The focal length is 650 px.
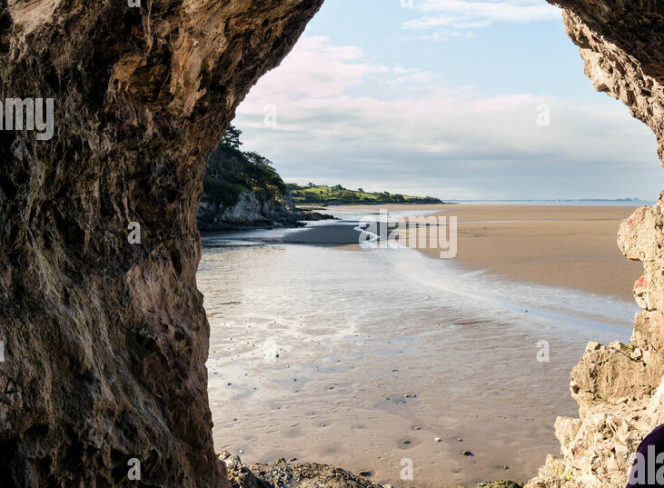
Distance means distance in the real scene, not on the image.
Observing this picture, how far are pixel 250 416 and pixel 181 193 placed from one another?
23.8ft

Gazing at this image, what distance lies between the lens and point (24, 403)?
320cm

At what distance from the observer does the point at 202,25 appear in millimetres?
4704

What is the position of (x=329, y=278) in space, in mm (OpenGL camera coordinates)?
(-51, -1373, -25193)

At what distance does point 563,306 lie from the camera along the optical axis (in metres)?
19.2

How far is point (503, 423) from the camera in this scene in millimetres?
10747

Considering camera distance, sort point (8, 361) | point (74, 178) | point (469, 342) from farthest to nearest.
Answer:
1. point (469, 342)
2. point (74, 178)
3. point (8, 361)

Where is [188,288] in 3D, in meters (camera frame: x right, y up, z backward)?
(-1.13, -0.37, -5.34)

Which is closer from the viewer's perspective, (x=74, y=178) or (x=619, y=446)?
(x=74, y=178)

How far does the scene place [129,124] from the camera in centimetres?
448

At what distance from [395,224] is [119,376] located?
5420cm

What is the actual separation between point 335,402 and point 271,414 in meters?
1.18

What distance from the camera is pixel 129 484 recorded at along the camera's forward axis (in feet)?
13.1

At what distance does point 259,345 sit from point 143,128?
11.2m

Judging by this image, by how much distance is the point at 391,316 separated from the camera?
17984 millimetres

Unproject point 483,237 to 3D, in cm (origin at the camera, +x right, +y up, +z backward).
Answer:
(1035, 39, -4322)

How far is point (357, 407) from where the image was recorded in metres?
11.5

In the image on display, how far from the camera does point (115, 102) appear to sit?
4.34 meters

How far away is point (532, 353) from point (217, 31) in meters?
11.4

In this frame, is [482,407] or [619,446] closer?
[619,446]

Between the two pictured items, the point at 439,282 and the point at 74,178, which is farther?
the point at 439,282

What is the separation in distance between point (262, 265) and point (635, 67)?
23888 millimetres

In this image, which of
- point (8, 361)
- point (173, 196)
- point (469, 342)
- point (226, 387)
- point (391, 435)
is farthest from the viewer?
point (469, 342)
